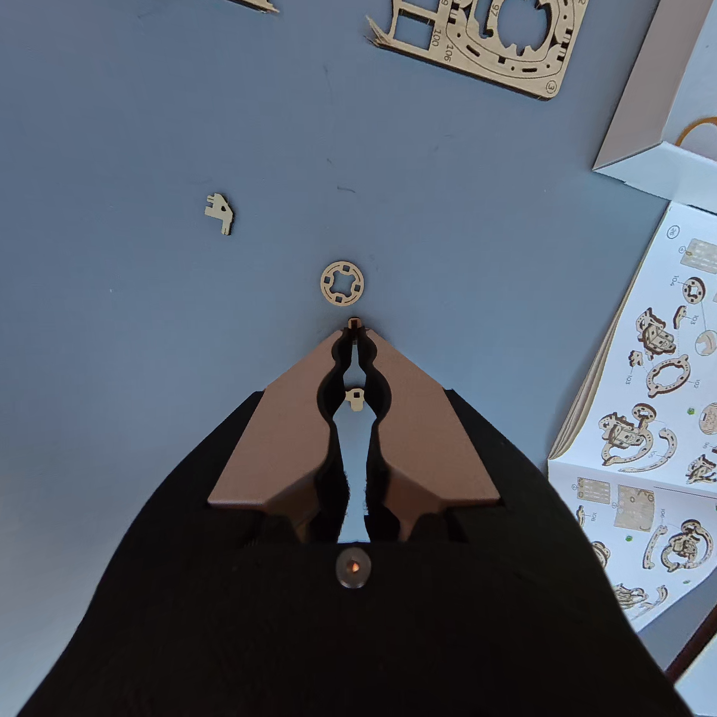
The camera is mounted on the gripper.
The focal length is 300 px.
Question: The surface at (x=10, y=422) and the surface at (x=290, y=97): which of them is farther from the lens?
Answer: The surface at (x=10, y=422)

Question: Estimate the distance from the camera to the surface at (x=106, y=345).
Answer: Roughly 0.153 meters

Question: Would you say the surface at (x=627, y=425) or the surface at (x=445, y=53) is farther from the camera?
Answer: The surface at (x=627, y=425)

